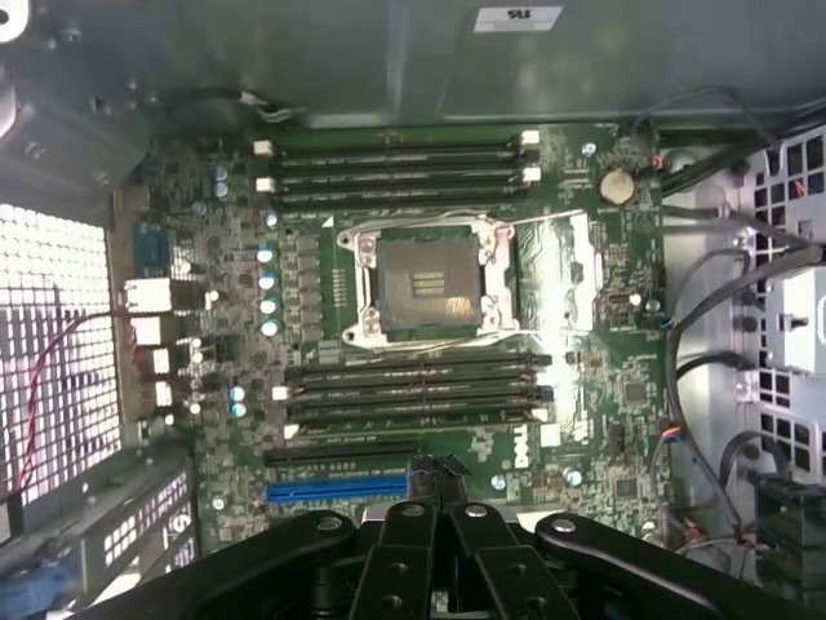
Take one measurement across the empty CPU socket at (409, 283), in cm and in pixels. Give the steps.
Actual size ≈ 8.8 cm
Endpoints: (353, 287), (507, 278)
Size in pixels = √((507 − 353)² + (287 − 278)²) = 154 px
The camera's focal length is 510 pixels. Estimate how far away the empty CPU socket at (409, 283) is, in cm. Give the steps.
Depth = focal length × actual size ÷ size in pixels = 510 × 8.8 ÷ 154 = 29.1 cm
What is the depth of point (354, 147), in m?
0.29
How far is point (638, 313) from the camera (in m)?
0.30
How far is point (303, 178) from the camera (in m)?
0.29
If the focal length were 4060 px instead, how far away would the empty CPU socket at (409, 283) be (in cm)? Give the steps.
Depth = focal length × actual size ÷ size in pixels = 4060 × 8.8 ÷ 154 = 232.0 cm
